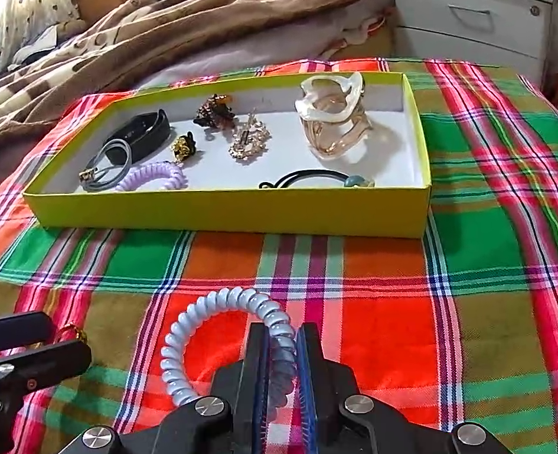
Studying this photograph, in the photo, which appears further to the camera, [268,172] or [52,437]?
[268,172]

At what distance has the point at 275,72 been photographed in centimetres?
36.9

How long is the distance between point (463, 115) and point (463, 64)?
128mm

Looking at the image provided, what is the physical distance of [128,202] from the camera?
20.0cm

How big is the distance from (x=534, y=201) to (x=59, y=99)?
64.1cm

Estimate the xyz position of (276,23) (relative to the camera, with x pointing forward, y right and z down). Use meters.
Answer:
(0.600, -0.004, -0.376)

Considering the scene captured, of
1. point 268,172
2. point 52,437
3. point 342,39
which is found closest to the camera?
point 52,437

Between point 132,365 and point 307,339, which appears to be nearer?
point 307,339

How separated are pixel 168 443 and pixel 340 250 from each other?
0.446 ft

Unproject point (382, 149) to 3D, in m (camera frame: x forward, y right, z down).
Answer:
(0.238, 0.070, -0.053)

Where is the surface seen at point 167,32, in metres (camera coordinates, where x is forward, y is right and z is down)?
(0.578, -0.202, -0.359)

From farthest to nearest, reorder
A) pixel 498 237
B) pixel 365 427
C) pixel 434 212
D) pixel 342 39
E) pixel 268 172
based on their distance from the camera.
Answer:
pixel 342 39 → pixel 268 172 → pixel 434 212 → pixel 498 237 → pixel 365 427

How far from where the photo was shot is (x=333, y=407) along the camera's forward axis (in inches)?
2.99

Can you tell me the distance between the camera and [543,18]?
0.516 m

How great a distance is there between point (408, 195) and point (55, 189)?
0.264 m

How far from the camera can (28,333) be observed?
160 mm

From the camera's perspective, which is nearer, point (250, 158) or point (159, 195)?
point (159, 195)

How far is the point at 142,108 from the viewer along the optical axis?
324mm

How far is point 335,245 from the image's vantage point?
18.7 cm

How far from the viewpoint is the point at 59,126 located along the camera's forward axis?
0.409 m

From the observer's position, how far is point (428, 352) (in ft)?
0.445

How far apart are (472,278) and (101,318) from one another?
19.0cm

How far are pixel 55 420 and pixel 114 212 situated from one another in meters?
0.129
